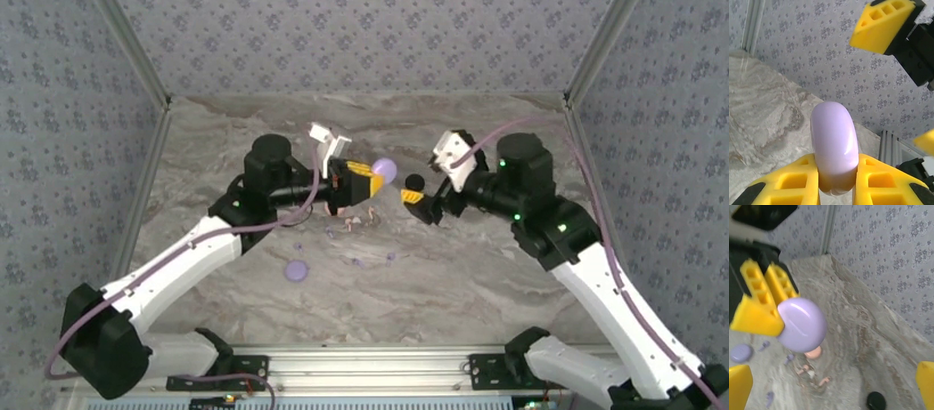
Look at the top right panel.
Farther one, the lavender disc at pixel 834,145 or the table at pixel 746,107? table
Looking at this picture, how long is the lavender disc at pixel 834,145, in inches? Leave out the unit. 1.8
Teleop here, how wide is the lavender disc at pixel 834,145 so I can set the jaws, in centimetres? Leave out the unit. 2.0
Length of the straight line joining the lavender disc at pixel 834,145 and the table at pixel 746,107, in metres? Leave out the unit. 0.499
